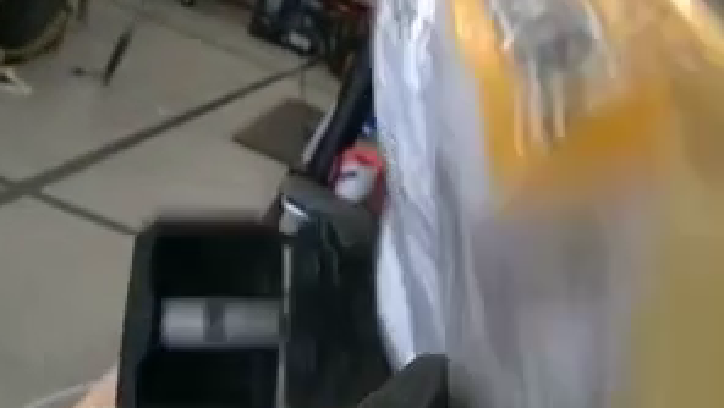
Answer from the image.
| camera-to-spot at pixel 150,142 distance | 13.0 ft |
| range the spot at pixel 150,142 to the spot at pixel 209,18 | 8.1 ft |
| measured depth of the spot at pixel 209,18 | 20.3 ft |
